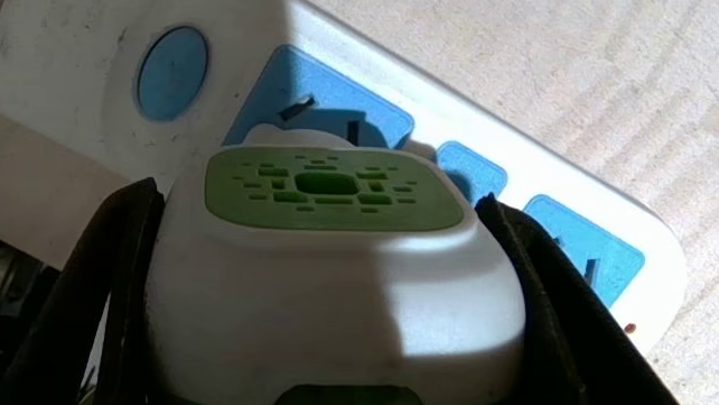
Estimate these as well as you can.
Measure the blue button at column 173, row 73 to point column 669, row 183, straight line.
=> 0.138 m.
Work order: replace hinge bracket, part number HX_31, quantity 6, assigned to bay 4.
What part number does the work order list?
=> HX_31
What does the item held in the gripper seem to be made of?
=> Smooth, hard plastic
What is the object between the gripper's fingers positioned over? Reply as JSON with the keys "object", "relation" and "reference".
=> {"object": "white item with a green panel", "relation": "above", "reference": "white board with coloured patches"}
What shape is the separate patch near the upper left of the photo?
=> It is round, like a disc seen at an angle.
